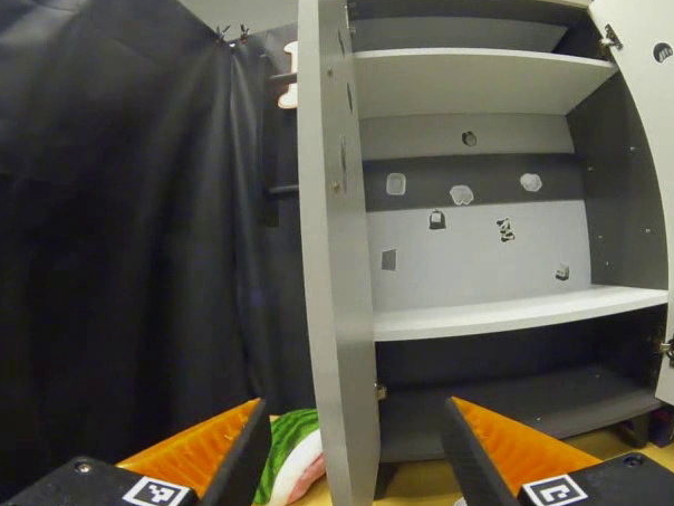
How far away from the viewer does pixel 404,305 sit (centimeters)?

72.7cm

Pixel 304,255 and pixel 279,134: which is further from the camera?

Pixel 279,134

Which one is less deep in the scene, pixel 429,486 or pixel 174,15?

Pixel 429,486

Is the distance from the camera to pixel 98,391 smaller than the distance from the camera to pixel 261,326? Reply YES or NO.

YES

